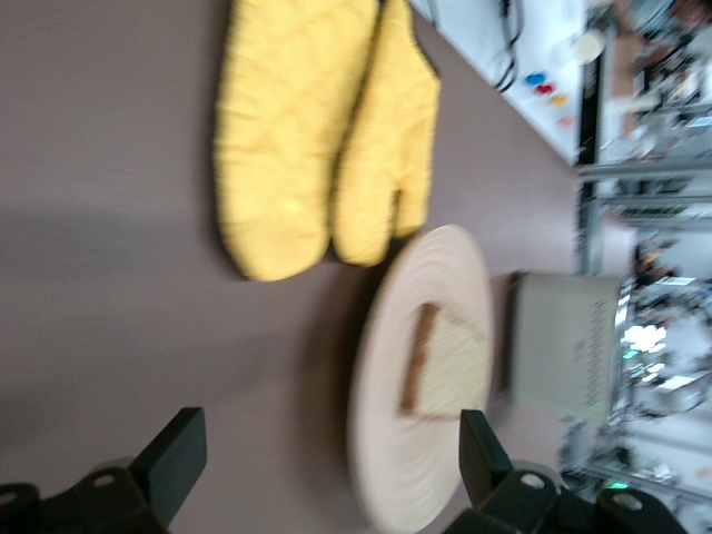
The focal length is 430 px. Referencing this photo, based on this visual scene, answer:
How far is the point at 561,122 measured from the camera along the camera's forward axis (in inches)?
42.11

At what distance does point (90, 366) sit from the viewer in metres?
0.202

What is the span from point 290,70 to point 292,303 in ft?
0.511

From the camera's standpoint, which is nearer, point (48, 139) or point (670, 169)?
point (48, 139)

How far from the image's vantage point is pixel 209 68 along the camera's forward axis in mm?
245

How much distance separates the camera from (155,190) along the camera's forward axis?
0.733ft

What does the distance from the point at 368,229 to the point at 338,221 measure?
36 millimetres

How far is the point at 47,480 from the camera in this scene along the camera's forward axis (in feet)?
0.625

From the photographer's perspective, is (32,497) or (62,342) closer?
(32,497)

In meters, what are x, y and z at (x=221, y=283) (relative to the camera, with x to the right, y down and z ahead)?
(-0.083, 0.007, 0.261)

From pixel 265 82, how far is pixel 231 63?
2.3 cm

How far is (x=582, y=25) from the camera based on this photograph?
3.963 ft

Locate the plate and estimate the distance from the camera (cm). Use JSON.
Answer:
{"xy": [388, 466], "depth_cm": 41.6}

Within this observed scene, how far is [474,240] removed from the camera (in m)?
0.609

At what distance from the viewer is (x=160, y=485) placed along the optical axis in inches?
4.63

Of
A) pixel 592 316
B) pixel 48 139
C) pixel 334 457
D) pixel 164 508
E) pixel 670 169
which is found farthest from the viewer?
pixel 670 169

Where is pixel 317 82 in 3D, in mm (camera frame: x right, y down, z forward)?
(-29, -130, 295)

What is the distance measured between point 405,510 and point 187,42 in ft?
1.431
